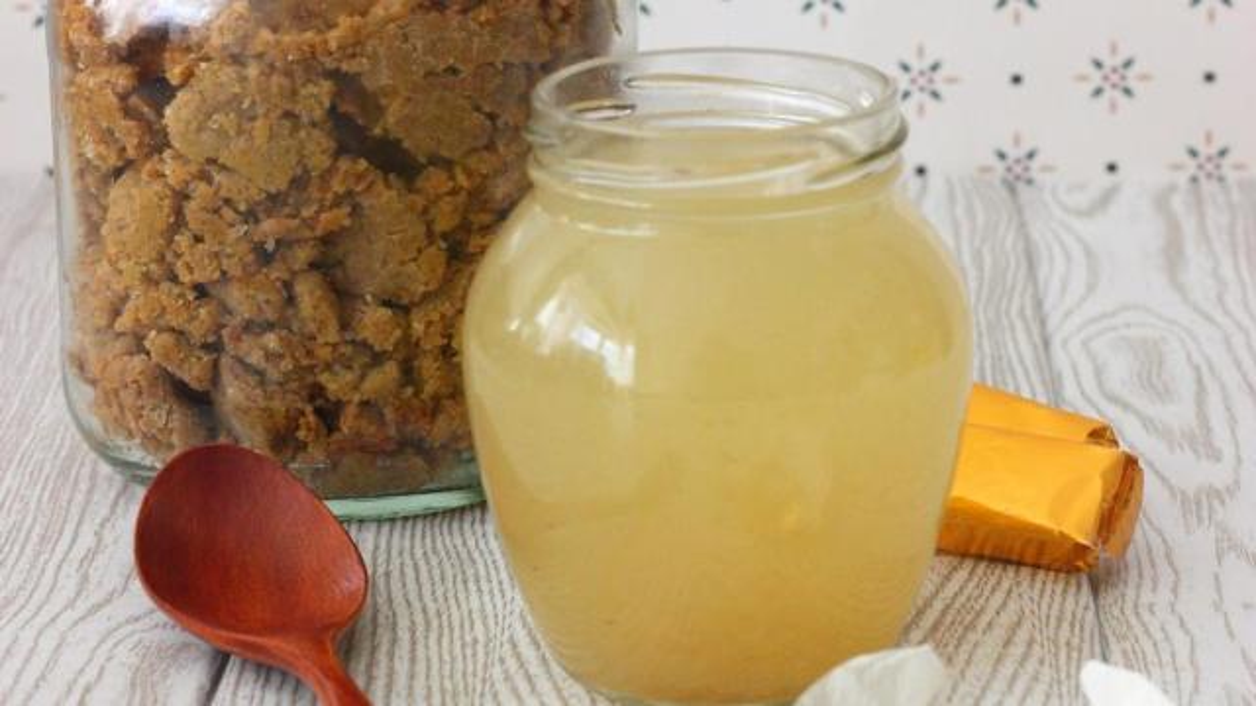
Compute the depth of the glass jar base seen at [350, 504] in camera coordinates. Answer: I'd say 596 millimetres.
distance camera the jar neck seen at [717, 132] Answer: 518 millimetres from the camera.
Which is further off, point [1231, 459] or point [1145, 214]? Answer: Point [1145, 214] is further away.
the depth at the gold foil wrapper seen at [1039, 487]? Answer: Somewhere near 583 millimetres.
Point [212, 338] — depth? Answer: The camera is 576 millimetres from point [212, 338].
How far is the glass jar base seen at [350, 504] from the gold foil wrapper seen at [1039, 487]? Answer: About 132 millimetres apart.
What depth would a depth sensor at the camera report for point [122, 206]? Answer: I'd estimate 567 millimetres.
